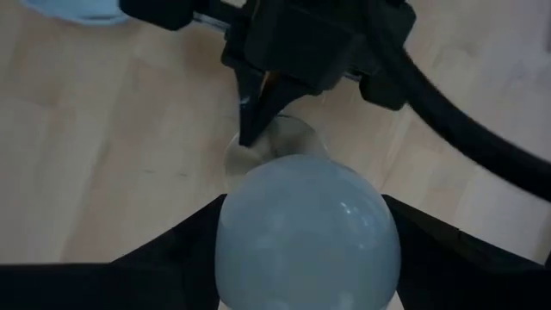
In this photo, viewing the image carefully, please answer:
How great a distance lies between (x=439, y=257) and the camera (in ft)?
0.22

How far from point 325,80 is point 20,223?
28.1 centimetres

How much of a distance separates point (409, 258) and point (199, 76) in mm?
218

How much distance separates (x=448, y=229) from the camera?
0.07 meters

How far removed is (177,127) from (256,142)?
71 mm

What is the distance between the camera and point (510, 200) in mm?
293

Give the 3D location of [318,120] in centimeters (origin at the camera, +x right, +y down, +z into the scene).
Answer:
(3.9, -3.4, 25.9)

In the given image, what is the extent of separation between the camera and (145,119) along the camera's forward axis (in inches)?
9.51

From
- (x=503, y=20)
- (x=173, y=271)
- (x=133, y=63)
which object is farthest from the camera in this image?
(x=503, y=20)

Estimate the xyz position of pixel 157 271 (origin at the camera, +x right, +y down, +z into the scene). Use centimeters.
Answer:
(-2.3, 2.2, 5.3)

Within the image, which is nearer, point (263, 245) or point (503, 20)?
point (263, 245)

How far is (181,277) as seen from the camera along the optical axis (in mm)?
61

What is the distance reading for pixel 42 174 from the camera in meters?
0.24

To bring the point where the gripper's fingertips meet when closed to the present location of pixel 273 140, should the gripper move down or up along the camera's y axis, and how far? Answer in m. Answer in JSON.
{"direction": "up", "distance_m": 0.033}

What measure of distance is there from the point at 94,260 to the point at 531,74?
1.501ft

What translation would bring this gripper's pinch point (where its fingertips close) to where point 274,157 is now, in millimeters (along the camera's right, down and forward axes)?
(-12, -18, 149)

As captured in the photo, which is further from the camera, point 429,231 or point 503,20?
point 503,20

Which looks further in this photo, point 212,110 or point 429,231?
point 212,110

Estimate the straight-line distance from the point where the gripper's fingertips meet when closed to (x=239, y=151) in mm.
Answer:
153

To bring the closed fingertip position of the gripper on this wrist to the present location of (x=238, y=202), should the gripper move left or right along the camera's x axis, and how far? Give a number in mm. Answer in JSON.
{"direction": "left", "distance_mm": 22}

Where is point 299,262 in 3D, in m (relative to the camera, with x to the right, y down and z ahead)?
(0.007, 0.030, 0.080)

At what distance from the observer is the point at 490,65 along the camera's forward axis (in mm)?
273

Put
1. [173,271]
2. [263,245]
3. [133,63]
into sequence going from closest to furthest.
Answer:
[173,271] → [263,245] → [133,63]

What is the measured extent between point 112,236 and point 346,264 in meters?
0.24

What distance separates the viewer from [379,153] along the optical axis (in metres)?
0.27

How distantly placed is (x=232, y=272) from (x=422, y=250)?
0.05 m

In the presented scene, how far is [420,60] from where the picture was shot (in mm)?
265
